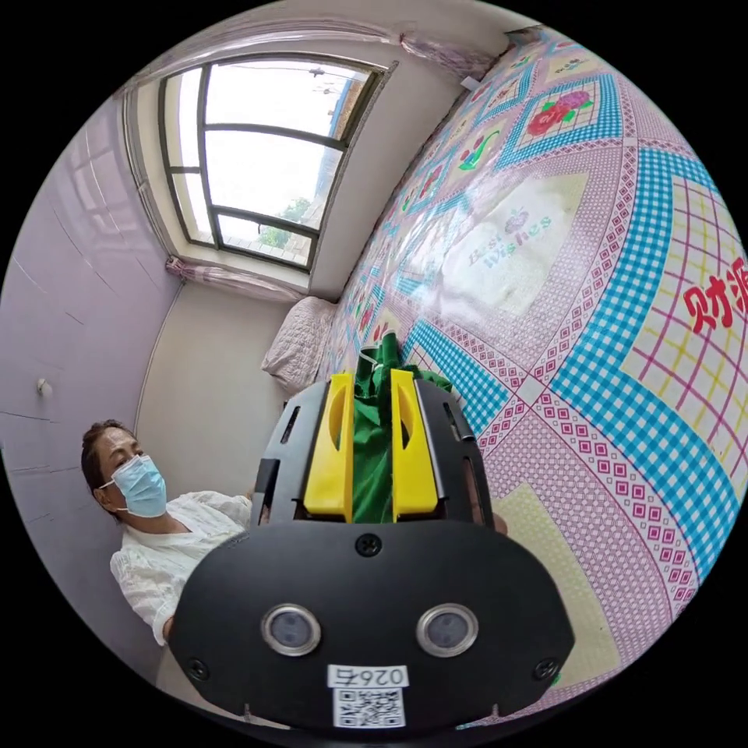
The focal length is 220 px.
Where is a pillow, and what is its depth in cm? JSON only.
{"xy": [294, 357], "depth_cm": 220.4}
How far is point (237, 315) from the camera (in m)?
2.355
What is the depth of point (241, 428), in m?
2.310
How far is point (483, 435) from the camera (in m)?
0.230
